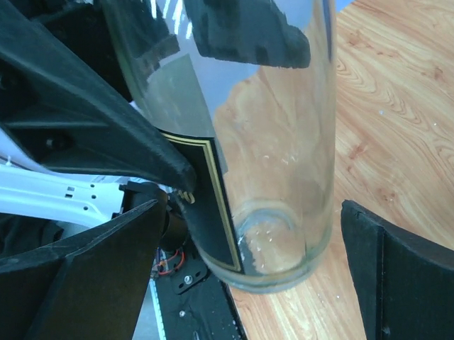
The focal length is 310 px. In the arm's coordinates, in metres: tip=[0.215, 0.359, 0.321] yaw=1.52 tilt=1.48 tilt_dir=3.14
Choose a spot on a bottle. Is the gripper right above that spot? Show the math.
Bottle: pixel (227, 60)
Where the gripper would land: (250, 208)
Offset right in the picture ≈ 0.025 m (measured parallel to the ground, though from here the point appears left of the landing spot)
Offset up in the picture ≈ 0.013 m
Picture right, in the arm's axes = (cos(yaw), sin(yaw)) = (cos(1.52), sin(1.52)) = (0.051, 0.999)
Picture up, in the arm's axes = (-sin(yaw), cos(yaw)) = (-0.999, 0.051)
Move = offset right × picture right + offset up × picture up = 0.025 × (0.051, 0.999) + 0.013 × (-0.999, 0.051) = (-0.012, 0.026) m
New position = tip + move = (0.215, 0.359) + (-0.012, 0.026) = (0.203, 0.385) m
Distance to move = √((-0.012)² + 0.026²) = 0.029 m
Lined up (within 0.02 m)? 0.029 ≥ 0.02, so no
